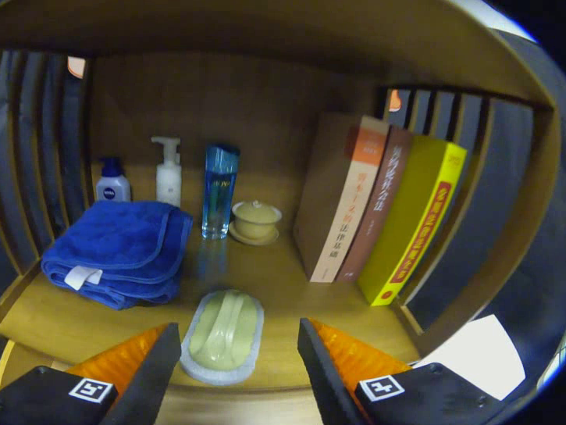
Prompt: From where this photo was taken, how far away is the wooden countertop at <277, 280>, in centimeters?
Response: Around 38cm.

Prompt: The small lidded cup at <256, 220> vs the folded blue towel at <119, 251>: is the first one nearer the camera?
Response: No.

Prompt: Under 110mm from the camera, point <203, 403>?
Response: No.

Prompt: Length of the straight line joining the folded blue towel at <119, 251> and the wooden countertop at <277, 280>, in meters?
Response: Around 0.23m.

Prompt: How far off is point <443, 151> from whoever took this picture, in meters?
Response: Around 0.26m.

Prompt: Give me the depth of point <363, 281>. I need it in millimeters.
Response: Around 389mm.

